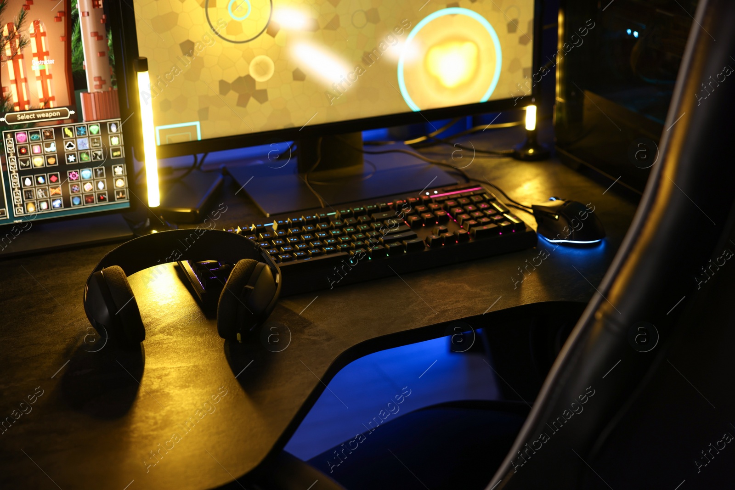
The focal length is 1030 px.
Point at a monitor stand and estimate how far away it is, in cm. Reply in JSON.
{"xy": [333, 174], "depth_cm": 133.9}
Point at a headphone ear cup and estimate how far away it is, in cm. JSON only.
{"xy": [123, 304], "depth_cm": 94.6}
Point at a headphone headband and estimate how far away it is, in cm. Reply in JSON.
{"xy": [187, 251], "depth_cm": 106.1}
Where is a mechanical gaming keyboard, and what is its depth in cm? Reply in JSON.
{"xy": [375, 240], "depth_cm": 110.5}
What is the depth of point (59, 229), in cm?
119.1
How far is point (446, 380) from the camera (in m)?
1.748
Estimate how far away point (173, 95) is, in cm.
118.9
